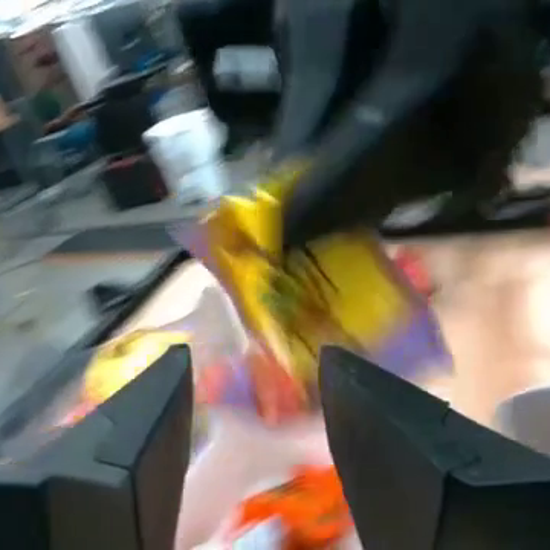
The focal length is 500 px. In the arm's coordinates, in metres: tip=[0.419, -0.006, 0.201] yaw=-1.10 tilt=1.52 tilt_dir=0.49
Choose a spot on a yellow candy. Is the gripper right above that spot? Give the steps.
Yellow candy: pixel (307, 283)
Going straight down, the gripper lands: below the image
Error right in the image ≈ 0.017 m
Error up in the image ≈ 0.029 m
Image right, in the arm's axes = (cos(yaw), sin(yaw)) = (cos(-1.10), sin(-1.10)) = (0.454, -0.891)
Image up, in the arm's axes = (-sin(yaw), cos(yaw)) = (0.891, 0.454)
Move = error right × image right + error up × image up = 0.017 × (0.454, -0.891) + 0.029 × (0.891, 0.454) = (0.034, -0.002) m
Target = tip + move = (0.419, -0.006) + (0.034, -0.002) = (0.453, -0.008) m
Distance to move = √(0.034² + (-0.002)²) = 0.034 m
Lined up (within 0.02 m)? 0.034 ≥ 0.02, so no
